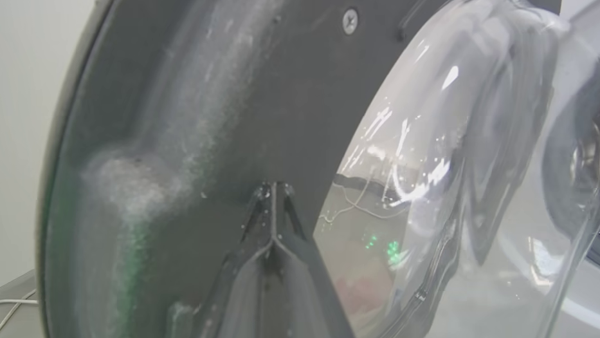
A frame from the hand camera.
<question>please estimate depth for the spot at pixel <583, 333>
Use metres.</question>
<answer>About 0.468 m.</answer>
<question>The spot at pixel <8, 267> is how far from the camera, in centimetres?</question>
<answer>Roughly 69.0 cm.</answer>
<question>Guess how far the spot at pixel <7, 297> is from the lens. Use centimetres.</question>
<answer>The depth is 71.4 cm.</answer>
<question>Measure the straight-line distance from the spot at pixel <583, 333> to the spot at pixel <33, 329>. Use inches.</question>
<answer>About 41.5 in apart.</answer>
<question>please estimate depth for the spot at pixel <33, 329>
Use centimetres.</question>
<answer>Depth: 65.4 cm.</answer>
